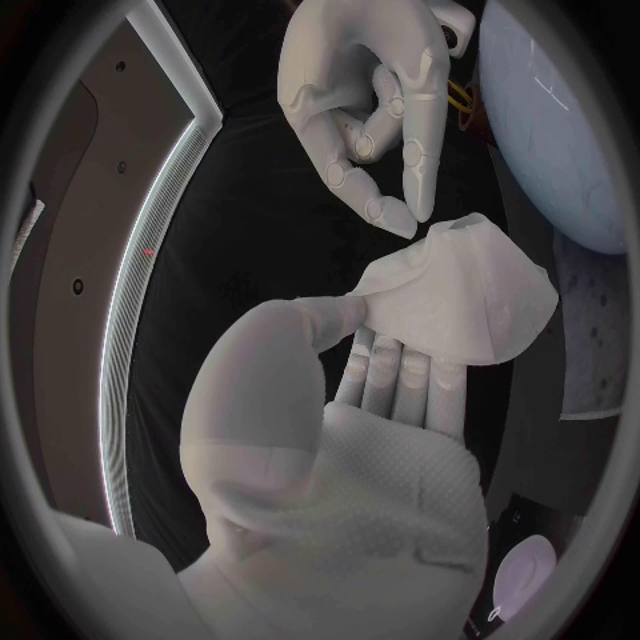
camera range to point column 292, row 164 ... 75 centimetres
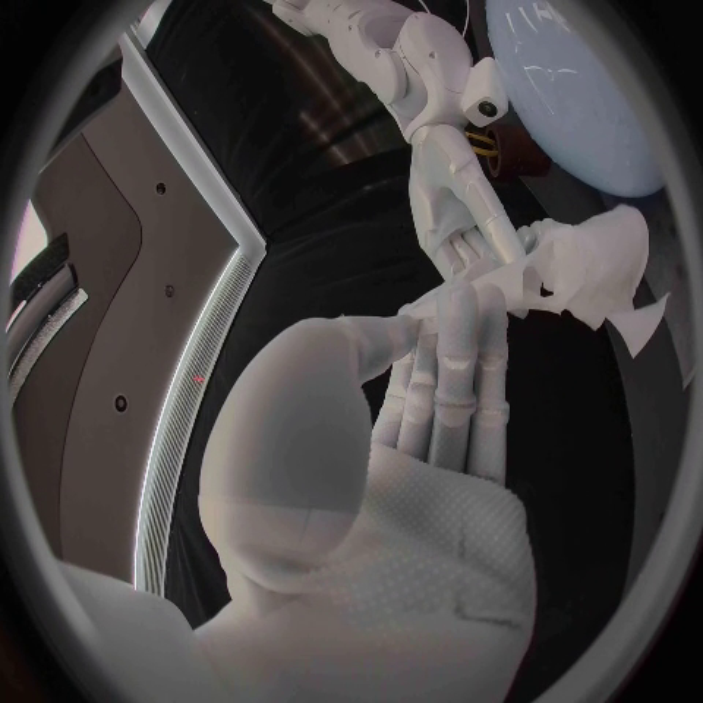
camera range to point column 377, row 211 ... 105 centimetres
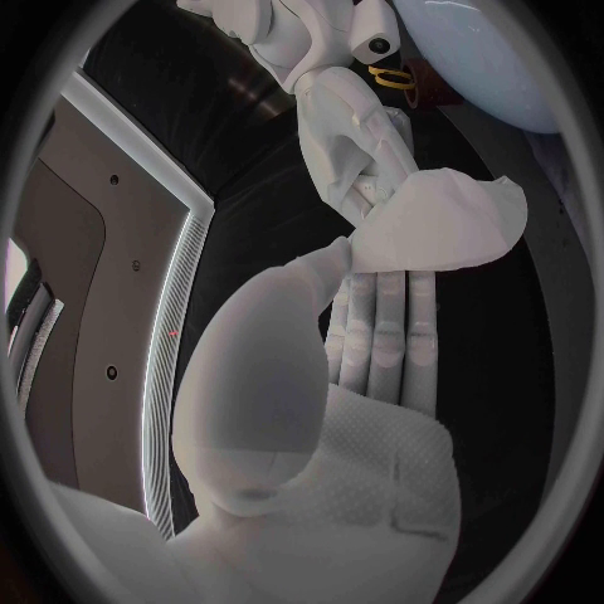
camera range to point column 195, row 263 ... 125 centimetres
